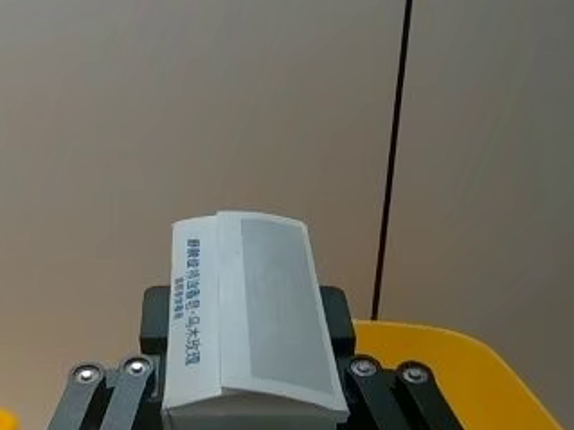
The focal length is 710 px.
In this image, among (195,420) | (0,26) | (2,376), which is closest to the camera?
(195,420)

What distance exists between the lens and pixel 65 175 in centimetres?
44.6

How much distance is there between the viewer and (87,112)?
1.436ft

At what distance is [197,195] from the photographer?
45.7cm

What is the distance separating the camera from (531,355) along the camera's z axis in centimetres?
50.1

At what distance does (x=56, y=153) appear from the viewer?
17.42 inches

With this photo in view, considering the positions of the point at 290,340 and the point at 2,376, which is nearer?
the point at 290,340

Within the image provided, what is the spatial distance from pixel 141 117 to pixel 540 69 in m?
0.251

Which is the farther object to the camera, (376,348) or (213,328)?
(376,348)

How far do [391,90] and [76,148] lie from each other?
0.203 m

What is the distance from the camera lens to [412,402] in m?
0.150

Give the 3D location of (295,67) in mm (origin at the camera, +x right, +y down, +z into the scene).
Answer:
(5, -93, 443)

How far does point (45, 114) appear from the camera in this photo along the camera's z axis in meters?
0.436

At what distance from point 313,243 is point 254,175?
0.198 feet

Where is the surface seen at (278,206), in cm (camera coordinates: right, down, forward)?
(-0.7, -0.6, 46.4)

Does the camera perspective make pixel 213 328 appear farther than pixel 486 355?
No

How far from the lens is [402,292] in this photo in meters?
0.484

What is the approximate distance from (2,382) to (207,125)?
23.0 centimetres

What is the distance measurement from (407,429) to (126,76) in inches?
13.44

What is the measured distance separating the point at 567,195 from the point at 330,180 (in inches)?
5.98

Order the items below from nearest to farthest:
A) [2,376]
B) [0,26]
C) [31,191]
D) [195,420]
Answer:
[195,420] → [0,26] → [31,191] → [2,376]

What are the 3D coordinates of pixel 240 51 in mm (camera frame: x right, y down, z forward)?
(-30, -103, 437)

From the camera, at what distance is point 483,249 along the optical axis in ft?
1.576
